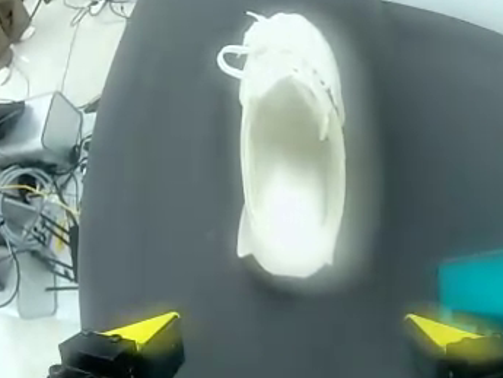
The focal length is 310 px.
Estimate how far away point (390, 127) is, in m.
0.340
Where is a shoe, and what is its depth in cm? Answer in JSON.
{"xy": [292, 88], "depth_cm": 20.5}
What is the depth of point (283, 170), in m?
0.231
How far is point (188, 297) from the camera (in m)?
0.280
